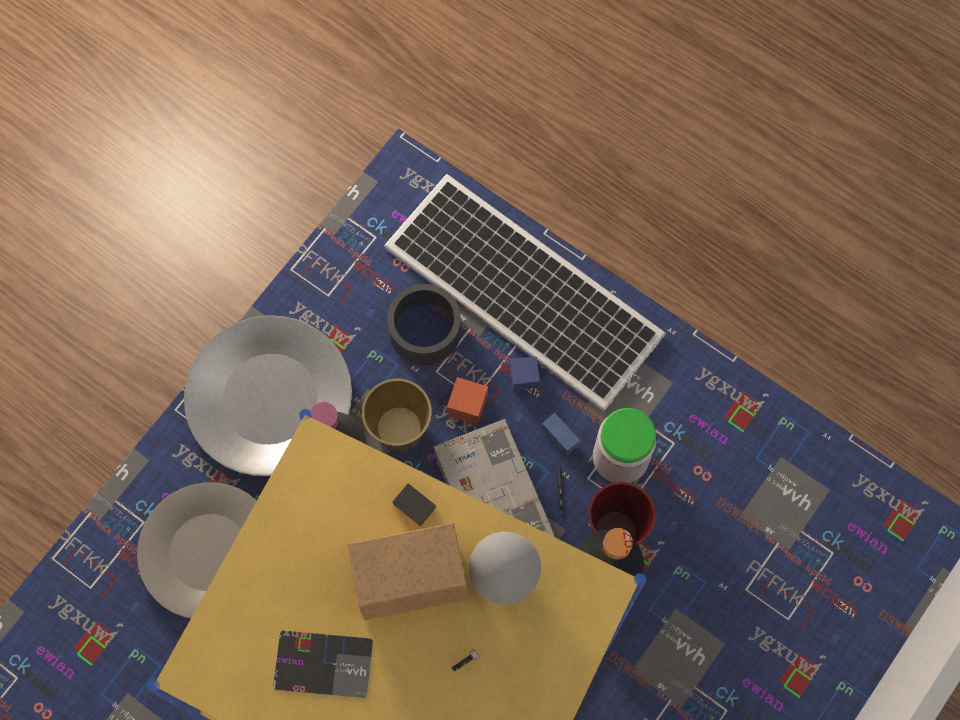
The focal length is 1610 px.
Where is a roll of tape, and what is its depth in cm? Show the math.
Pixel: (413, 299)
Edge pixels: (424, 284), (424, 364)
Span in pixels = 364 - 284 = 80 px
Real span ≈ 10.1 cm
Depth = focal length · real span / span in pixels = 1610 · 10.1 / 80 = 203.3 cm
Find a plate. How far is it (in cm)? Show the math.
Pixel: (190, 542)
Edge pixels: (153, 596), (216, 483)
Span in pixels = √((216 - 153)² + (596 - 483)²) = 129 px
Real span ≈ 15.7 cm
Depth = focal length · real span / span in pixels = 1610 · 15.7 / 129 = 195.9 cm
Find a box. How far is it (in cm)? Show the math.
Pixel: (407, 571)
Edge pixels: (354, 582), (461, 560)
Span in pixels = √((461 - 354)² + (582 - 560)²) = 109 px
Real span ≈ 9.6 cm
Depth = focal length · real span / span in pixels = 1610 · 9.6 / 109 = 141.8 cm
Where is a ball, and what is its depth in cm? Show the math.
Pixel: (505, 568)
Edge pixels: (469, 568), (540, 568)
Span in pixels = 540 - 469 = 71 px
Real span ≈ 6.4 cm
Depth = focal length · real span / span in pixels = 1610 · 6.4 / 71 = 145.1 cm
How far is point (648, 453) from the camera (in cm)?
191.4
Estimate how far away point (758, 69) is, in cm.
299.8
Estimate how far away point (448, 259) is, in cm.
208.6
